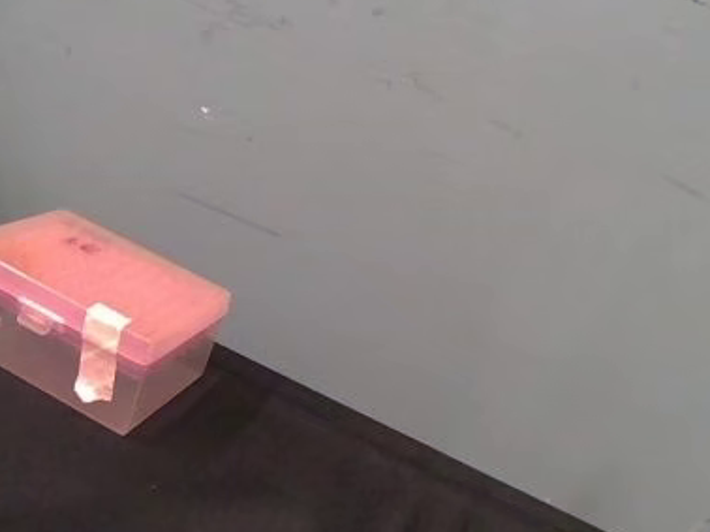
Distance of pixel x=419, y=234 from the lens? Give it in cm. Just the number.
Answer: 68.8
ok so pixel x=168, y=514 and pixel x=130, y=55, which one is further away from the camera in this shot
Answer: pixel x=130, y=55
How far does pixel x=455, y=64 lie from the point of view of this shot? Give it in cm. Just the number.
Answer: 64.1
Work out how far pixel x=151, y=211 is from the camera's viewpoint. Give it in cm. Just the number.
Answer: 75.5
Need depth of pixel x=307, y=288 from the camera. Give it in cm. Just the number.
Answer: 73.3
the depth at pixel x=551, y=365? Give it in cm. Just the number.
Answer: 68.9
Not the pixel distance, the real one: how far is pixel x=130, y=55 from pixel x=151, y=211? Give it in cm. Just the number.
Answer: 15.3
